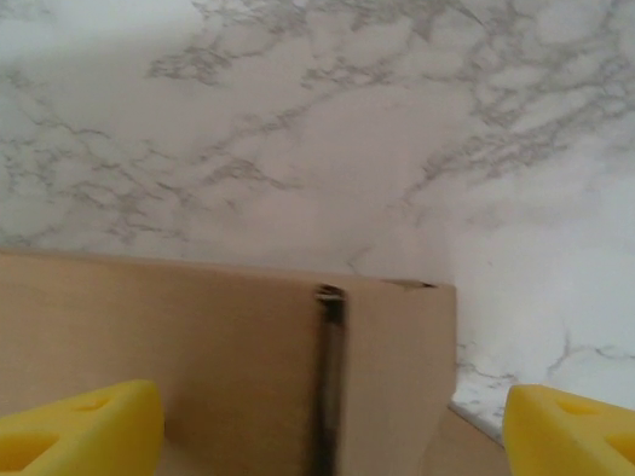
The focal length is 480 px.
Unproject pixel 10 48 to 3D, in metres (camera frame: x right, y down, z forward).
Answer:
(-0.243, -0.150, 0.375)

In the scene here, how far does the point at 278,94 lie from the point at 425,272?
5.21 inches

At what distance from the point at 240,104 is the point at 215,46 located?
4.5cm

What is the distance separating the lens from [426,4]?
0.803 ft

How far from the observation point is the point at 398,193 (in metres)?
0.24

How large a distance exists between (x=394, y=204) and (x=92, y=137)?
22.2 centimetres

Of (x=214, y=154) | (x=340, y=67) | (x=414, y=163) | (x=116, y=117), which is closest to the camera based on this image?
(x=414, y=163)

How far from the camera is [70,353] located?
0.399ft

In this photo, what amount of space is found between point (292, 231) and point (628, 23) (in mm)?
190

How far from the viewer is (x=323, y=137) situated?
0.26m

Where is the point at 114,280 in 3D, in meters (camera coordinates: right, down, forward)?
(-0.049, 0.010, 0.116)

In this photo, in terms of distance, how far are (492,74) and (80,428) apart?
8.91 inches

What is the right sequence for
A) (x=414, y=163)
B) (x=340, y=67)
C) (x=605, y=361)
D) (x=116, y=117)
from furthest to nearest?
(x=116, y=117), (x=340, y=67), (x=414, y=163), (x=605, y=361)

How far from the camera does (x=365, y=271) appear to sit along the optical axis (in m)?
0.25

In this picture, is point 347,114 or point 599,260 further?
point 347,114

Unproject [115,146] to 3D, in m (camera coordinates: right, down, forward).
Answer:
(-0.137, -0.062, 0.323)

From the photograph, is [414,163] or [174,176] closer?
[414,163]

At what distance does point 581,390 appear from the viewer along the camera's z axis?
205 millimetres

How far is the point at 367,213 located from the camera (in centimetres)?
24.9

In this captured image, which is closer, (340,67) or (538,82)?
(538,82)

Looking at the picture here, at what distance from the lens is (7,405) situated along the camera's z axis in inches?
5.27

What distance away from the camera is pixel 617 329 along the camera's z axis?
20.1 centimetres

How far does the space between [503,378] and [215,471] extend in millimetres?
161
